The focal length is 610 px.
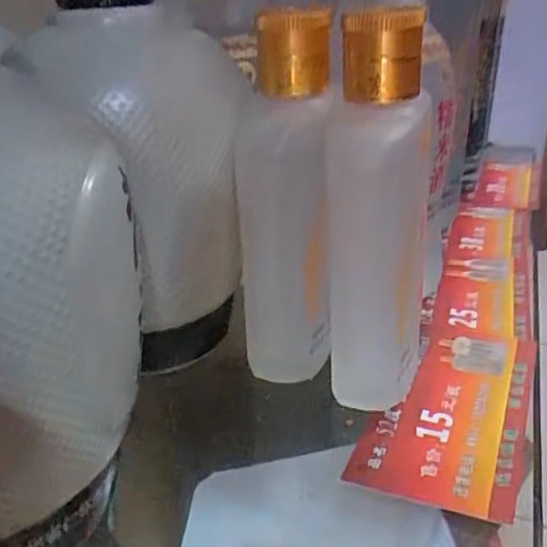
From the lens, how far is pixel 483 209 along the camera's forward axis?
387 millimetres

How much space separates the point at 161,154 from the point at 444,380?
0.133 meters

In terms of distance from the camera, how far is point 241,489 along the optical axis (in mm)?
259

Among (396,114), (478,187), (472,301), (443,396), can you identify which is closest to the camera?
(396,114)

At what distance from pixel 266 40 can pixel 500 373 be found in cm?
14.9

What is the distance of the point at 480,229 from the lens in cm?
36.1

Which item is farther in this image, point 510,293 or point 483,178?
point 483,178

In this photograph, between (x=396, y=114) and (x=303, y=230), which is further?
(x=303, y=230)

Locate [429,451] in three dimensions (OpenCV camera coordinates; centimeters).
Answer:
(5.1, 5.8, 19.8)

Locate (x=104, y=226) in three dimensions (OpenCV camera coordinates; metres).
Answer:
(-0.039, -0.011, 0.140)

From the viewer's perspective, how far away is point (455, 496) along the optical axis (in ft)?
0.593

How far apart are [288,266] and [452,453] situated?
81mm

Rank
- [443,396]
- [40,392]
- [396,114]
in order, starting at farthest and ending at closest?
[443,396] → [396,114] → [40,392]

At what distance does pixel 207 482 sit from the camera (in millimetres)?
259

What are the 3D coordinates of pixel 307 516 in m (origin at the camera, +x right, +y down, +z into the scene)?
(0.014, 0.102, 0.256)

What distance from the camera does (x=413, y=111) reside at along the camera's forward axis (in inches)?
6.96

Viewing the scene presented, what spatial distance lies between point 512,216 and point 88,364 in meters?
0.305

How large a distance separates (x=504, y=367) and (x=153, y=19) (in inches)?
7.11

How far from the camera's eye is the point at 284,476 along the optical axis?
0.867 feet

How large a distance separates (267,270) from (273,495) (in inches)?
4.24

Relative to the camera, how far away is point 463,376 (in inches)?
9.21

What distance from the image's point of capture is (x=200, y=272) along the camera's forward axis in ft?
0.712

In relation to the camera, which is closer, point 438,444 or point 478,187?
point 438,444
